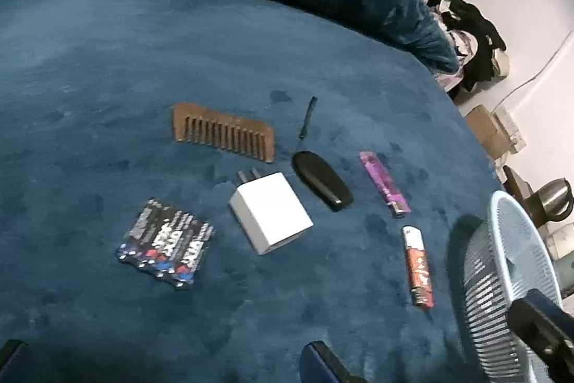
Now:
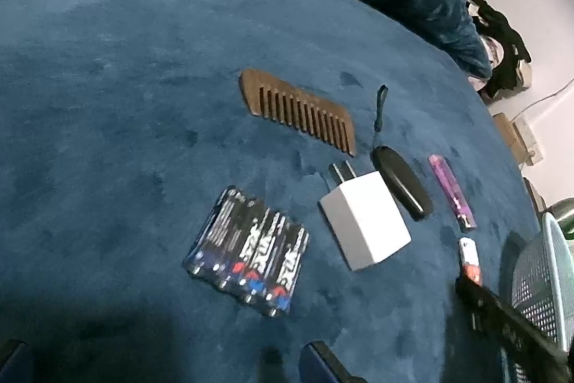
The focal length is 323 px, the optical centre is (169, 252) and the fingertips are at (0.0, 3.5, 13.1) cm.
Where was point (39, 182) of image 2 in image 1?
[14, 205]
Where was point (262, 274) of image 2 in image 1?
[169, 257]
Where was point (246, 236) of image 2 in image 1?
[158, 231]
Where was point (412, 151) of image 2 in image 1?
[340, 152]
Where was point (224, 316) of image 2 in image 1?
[142, 287]
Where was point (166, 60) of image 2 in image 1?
[110, 104]
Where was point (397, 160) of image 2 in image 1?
[316, 161]
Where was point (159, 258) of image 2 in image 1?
[98, 250]
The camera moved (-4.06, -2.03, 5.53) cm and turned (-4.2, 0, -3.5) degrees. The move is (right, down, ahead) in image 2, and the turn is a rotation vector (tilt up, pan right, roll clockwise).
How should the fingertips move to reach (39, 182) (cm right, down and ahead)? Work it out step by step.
Match in image 1: (14, 205)
Lens distortion: too large to triangulate
Depth by eye: about 14.2 cm
Right of the camera: about -6.2 cm
Down from the camera: about -3.3 cm
Offset = (right, down, depth) - fingertips = (-6.2, -3.3, 14.2) - (0.0, 3.5, 13.1) = (-6.2, -6.8, 1.1) cm
If I closed now, would that point be between the fingertips? no
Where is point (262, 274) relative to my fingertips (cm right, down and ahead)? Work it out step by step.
Match in image 1: (169, 257)
Lens distortion: small
Corrected for the turn = (169, 257) rotated by (4.2, 0, 3.5) degrees = (169, 233)
Disparity in x = 169 - 262 = -93 px
Pixels from centre = 169 - 169 = 0 px
Depth = (focal length * move right - pixels from centre * move ahead) / disparity = (323 * (-4.06) - 0 * 5.53) / (-93) = (-1311.38 - 0) / (-93) = -1311.38 / (-93) = 14.1 cm
Right of the camera = (x - centre x) * depth / focal length = (262 - 169) * 14.1 / 323 = 4.1 cm
Down from the camera = (y - centre y) * depth / focal length = (274 - 252) * 14.1 / 323 = 1.0 cm
Offset = (right, down, depth) - fingertips = (4.1, 1.0, 14.1) - (0.0, 3.5, 13.1) = (4.1, -2.5, 1.0) cm
If I closed now, would that point be between the fingertips? no
